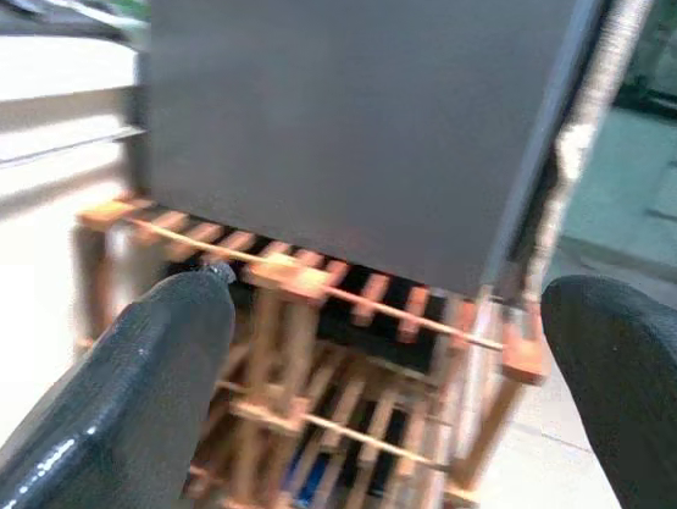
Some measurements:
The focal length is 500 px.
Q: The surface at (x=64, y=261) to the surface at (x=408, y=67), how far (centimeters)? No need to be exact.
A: 39 cm.
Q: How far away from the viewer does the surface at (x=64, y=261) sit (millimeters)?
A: 506 mm.
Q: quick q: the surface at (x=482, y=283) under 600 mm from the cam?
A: Yes.
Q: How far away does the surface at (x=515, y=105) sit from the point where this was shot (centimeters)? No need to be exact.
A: 36 cm.
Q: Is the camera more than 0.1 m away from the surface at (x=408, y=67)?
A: Yes.
